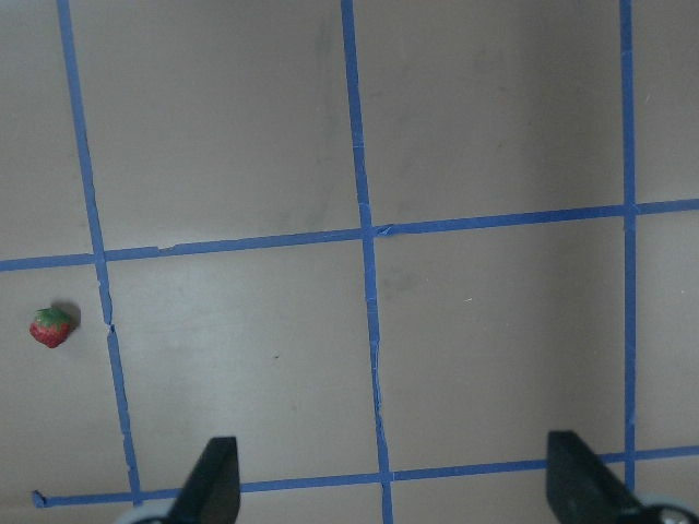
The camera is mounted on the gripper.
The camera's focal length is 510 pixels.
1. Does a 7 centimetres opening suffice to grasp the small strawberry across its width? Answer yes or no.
yes
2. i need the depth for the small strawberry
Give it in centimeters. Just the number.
44.3
